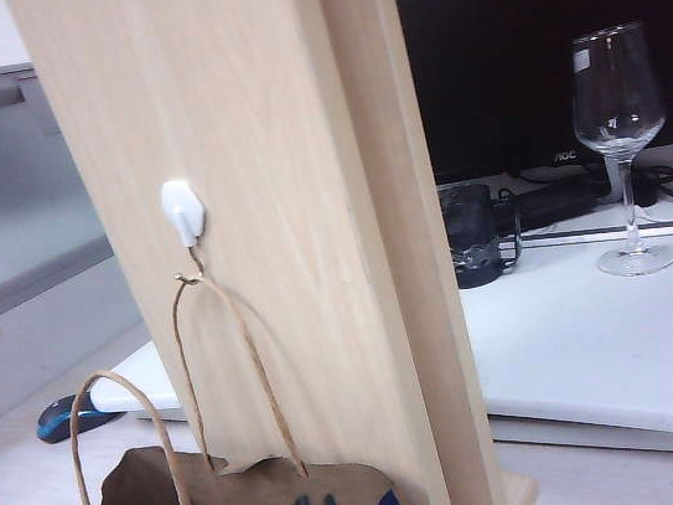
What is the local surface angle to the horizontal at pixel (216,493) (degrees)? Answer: 10
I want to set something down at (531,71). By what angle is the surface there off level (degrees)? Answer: 88
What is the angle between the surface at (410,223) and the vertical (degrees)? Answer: 1
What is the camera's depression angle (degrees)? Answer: 18
